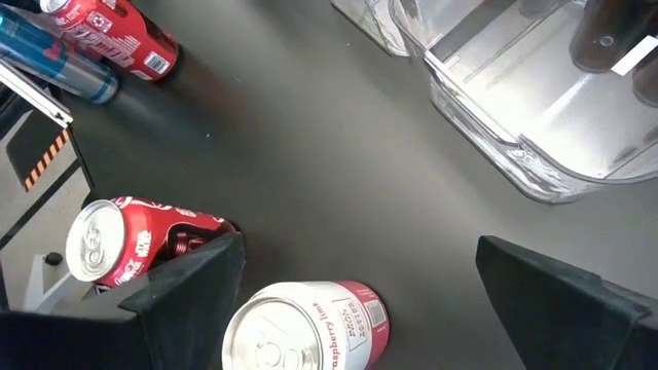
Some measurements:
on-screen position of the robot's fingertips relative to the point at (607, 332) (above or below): above
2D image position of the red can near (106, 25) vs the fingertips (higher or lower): higher
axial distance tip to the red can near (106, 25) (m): 0.28
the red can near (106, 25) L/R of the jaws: left
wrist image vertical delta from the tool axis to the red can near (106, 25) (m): 0.09 up
